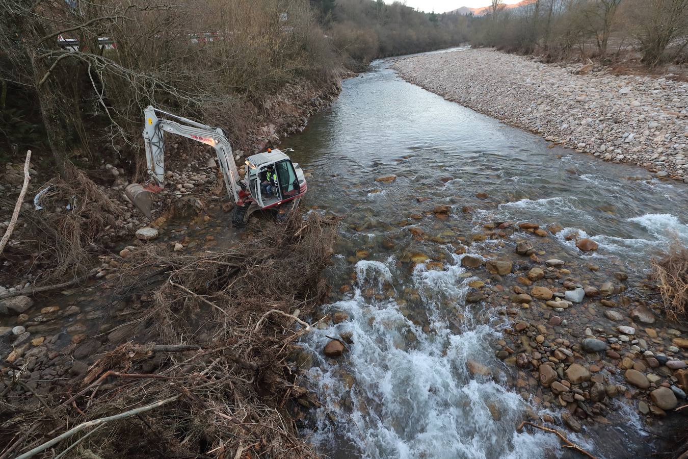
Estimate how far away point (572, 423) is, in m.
4.561
